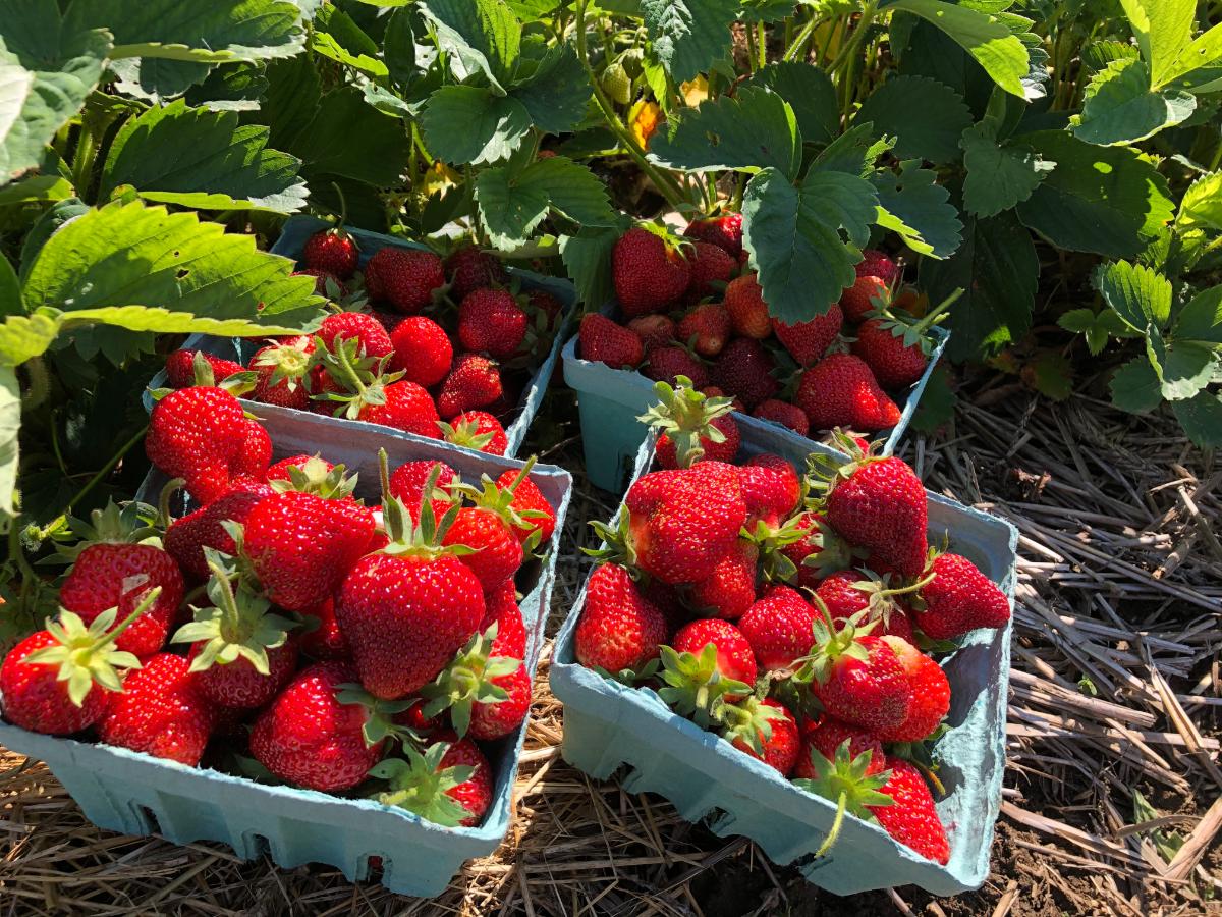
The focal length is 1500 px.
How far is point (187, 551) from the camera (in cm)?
46.6
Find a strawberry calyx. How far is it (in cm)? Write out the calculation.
Location: (90, 649)
Edge pixels: (55, 675), (160, 594)
Size in pixels = √((160 - 55)² + (675 - 594)²) = 133 px
True size ≈ 3.7 cm
Depth = focal length × true size / size in pixels = 1500 × 3.7 / 133 = 41.7 cm
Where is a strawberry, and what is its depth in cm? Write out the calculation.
Location: (408, 603)
Edge pixels: (389, 698), (430, 476)
Size in pixels = √((430 - 389)² + (698 - 476)²) = 226 px
True size ≈ 6.5 cm
Depth = focal length × true size / size in pixels = 1500 × 6.5 / 226 = 43.1 cm
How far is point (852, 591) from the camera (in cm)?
48.6
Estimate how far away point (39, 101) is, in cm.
41.5
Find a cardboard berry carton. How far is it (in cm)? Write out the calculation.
Location: (774, 796)
Edge pixels: (564, 745), (1004, 726)
Size in pixels = √((1004 - 564)² + (745 - 726)²) = 440 px
True size ≈ 14.2 cm
Depth = focal length × true size / size in pixels = 1500 × 14.2 / 440 = 48.4 cm
